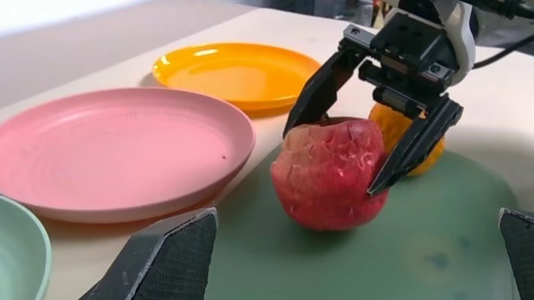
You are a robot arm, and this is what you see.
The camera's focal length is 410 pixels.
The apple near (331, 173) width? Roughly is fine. 65 mm
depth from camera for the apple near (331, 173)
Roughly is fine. 228 mm
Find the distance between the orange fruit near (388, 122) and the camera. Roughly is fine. 315 mm
